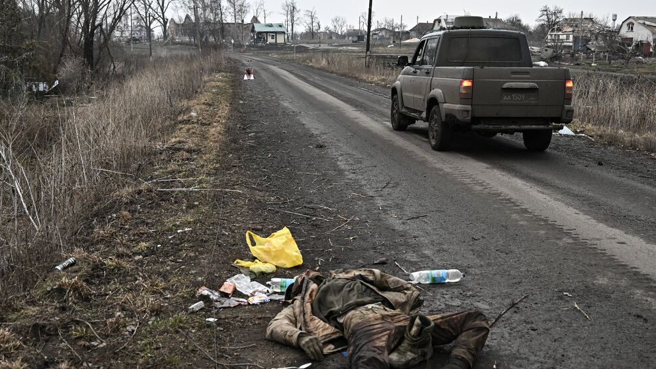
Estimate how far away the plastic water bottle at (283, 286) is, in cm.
508.6
